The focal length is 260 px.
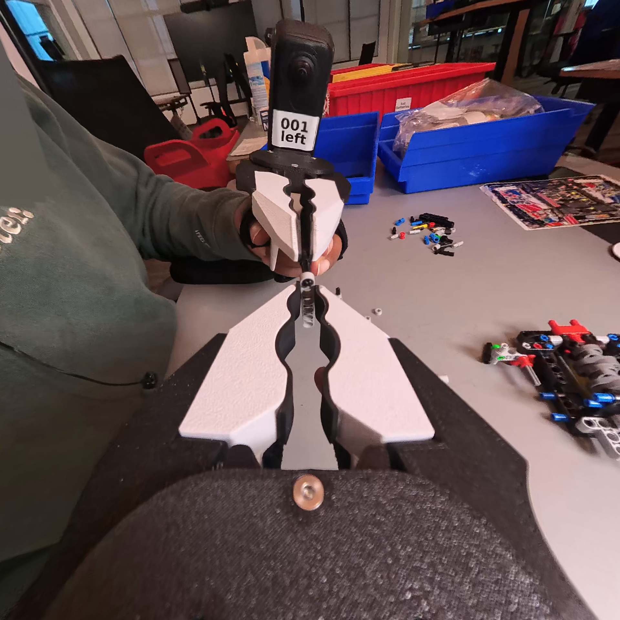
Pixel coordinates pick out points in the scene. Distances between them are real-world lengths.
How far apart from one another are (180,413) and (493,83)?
777 mm

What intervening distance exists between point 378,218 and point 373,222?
1.5 centimetres

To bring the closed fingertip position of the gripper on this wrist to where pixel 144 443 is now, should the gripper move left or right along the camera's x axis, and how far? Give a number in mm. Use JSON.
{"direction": "left", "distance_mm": 39}

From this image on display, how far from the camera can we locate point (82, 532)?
0.05 meters

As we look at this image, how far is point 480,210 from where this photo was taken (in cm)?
42.1

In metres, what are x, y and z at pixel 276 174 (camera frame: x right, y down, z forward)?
(-0.026, -0.105, 0.202)

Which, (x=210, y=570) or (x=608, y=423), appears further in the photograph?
(x=608, y=423)

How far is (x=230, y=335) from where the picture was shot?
95mm

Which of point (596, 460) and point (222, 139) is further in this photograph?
point (222, 139)

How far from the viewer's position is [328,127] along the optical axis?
2.064 ft

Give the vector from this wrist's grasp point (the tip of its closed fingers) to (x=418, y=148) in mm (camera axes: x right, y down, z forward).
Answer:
(182, -258, 285)

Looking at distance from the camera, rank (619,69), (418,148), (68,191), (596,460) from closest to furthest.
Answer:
(596,460) → (68,191) → (418,148) → (619,69)

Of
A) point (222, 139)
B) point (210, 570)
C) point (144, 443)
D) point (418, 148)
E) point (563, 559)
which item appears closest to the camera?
point (210, 570)

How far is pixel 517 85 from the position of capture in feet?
9.59

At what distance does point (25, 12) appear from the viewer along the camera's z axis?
435.1 centimetres

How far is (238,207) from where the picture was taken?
0.28m

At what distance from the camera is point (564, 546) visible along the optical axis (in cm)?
14.4

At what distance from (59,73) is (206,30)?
585.6 centimetres

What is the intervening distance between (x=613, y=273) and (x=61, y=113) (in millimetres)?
615

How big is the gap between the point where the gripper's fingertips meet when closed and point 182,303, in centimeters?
25.7

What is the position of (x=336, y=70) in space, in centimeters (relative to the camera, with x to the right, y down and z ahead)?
(13.0, -116.8, 127.0)

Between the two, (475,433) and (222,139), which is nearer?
(475,433)

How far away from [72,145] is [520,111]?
2.164 feet

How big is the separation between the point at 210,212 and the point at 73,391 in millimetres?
235

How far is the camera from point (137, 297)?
0.865 feet

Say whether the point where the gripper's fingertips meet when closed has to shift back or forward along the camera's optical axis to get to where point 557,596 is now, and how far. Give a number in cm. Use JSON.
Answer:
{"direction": "back", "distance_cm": 11.2}

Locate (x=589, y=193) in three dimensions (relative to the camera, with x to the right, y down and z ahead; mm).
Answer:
(448, -187, 417)
